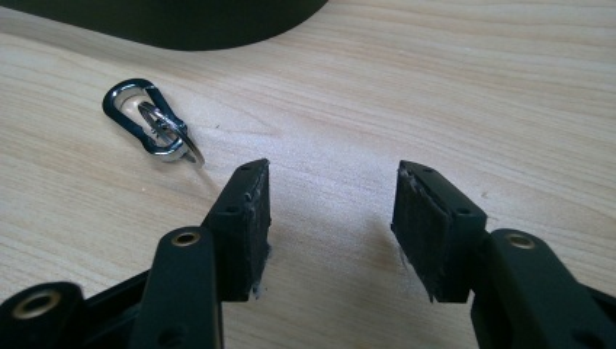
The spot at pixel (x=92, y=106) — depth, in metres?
about 0.138 m
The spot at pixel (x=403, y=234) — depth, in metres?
about 0.096 m
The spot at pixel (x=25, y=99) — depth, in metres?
about 0.140 m
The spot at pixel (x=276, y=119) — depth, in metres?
about 0.136 m
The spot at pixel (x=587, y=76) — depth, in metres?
about 0.148 m
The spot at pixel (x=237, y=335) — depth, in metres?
about 0.100 m
